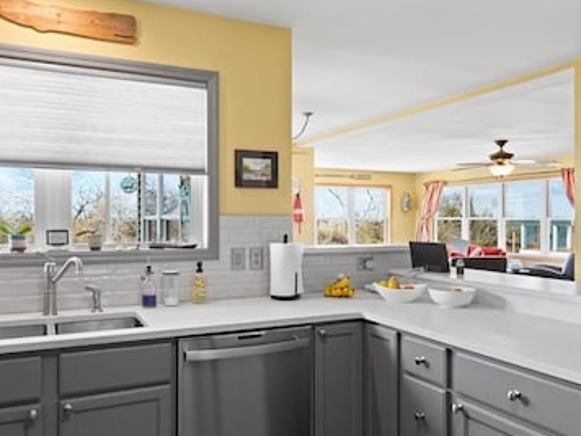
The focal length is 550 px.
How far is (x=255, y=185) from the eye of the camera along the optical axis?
3.17 meters

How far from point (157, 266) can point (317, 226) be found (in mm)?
8611

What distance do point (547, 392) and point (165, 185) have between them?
2.18 m

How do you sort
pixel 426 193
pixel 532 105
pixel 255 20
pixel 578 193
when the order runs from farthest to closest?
pixel 426 193
pixel 532 105
pixel 578 193
pixel 255 20

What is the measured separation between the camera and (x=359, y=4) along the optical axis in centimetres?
289

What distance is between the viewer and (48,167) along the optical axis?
269 cm

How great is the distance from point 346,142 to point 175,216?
485 cm

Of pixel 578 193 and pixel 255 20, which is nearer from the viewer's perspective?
pixel 255 20

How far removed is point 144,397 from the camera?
86.7 inches

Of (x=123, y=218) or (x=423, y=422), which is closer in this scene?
(x=423, y=422)

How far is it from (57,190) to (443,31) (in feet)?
7.91

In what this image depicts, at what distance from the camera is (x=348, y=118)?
6154mm

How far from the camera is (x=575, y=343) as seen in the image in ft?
6.39

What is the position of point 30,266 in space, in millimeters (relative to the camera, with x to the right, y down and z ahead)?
(-1245, 231, 2640)

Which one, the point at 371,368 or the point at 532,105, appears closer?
the point at 371,368

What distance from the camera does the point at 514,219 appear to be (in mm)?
10079

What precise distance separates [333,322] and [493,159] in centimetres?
477

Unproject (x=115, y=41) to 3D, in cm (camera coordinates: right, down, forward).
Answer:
(-90, -91, 278)

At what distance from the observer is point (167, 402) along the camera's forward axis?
2.25m

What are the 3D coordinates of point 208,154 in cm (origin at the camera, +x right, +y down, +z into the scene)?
(-46, -36, 305)

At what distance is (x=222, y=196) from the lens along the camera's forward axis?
10.1ft

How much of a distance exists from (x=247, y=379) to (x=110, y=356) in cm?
59

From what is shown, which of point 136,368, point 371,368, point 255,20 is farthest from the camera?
point 255,20
